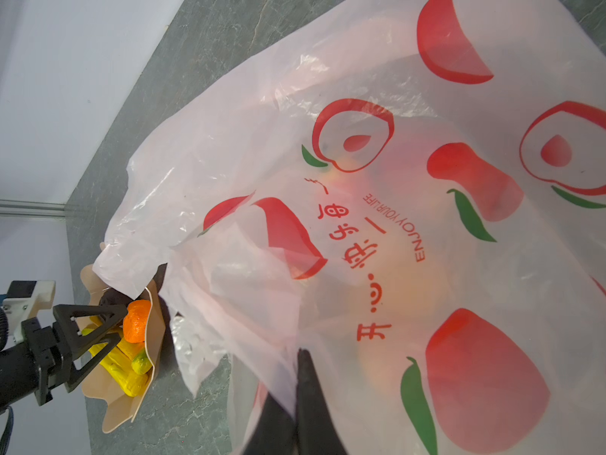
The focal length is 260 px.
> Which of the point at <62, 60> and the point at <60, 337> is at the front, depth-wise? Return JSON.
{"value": "point at <60, 337>"}
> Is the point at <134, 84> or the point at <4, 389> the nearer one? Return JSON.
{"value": "point at <4, 389>"}
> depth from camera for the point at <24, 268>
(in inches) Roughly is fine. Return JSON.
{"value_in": 25}
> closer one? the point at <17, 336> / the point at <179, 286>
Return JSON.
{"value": "point at <179, 286>"}
